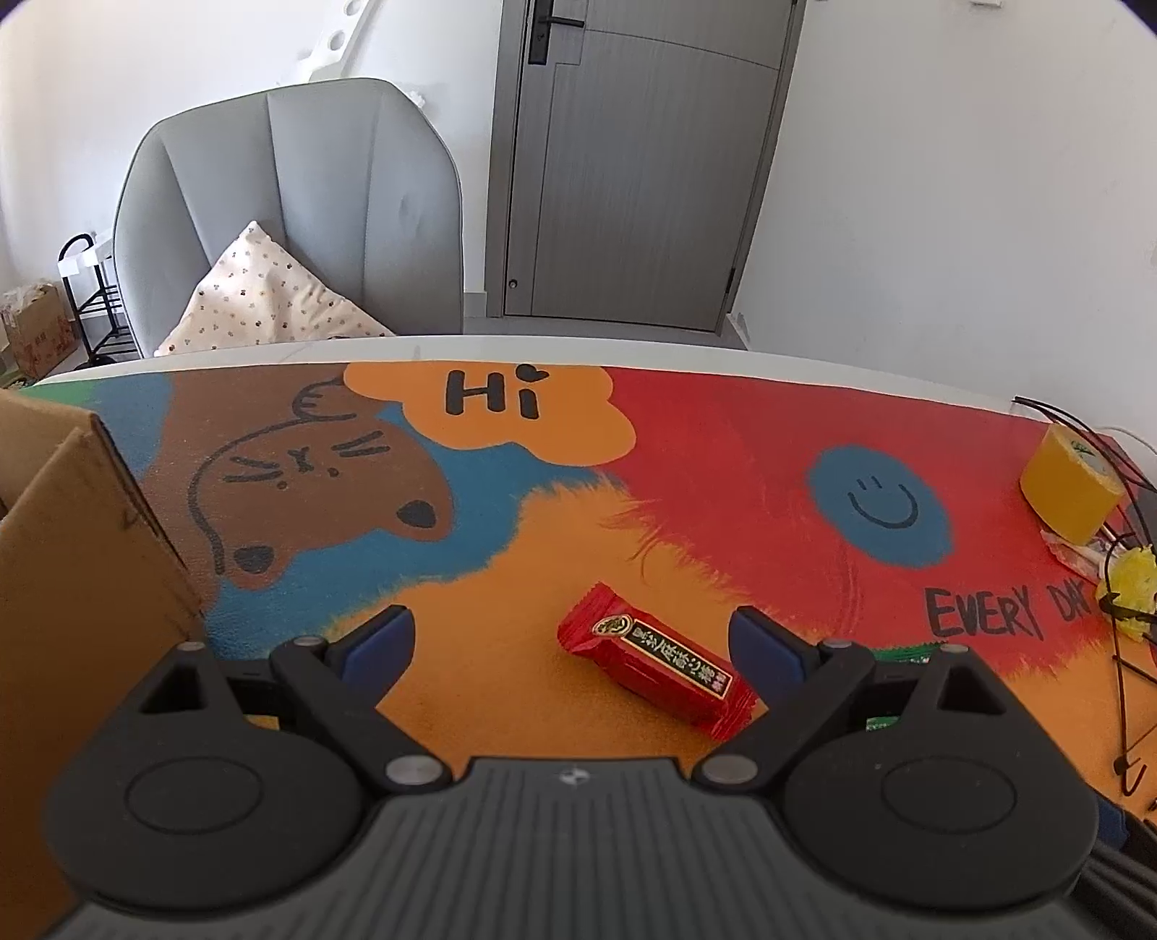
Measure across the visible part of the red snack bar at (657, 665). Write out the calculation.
Actual size ≈ 2.4 cm
Endpoints: (638, 696), (678, 632)
Apparent size = sqrt((678 - 638)^2 + (696 - 632)^2) = 75 px
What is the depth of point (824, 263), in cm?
116.7
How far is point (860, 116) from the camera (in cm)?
90.5
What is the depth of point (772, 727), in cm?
6.8
